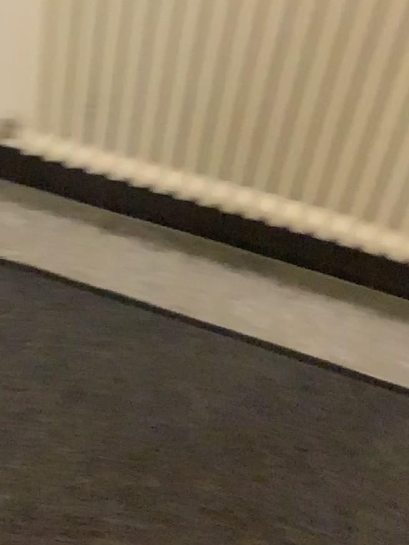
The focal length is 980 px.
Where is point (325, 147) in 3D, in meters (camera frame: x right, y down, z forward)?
(0.23, -0.23, 1.85)

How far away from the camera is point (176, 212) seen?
211 cm

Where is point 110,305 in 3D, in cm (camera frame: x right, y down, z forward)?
(-18, 6, 191)

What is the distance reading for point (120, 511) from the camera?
159cm

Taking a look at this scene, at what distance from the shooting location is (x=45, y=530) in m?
1.55

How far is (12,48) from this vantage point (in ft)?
6.34

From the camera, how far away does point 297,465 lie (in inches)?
67.7

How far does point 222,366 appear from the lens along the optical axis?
6.07 feet

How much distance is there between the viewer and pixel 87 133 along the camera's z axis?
1952mm

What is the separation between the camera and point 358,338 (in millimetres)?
1950

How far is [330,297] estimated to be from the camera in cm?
203

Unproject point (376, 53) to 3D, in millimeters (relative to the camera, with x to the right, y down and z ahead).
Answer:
(299, -378, 1702)

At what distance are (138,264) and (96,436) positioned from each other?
0.43 meters
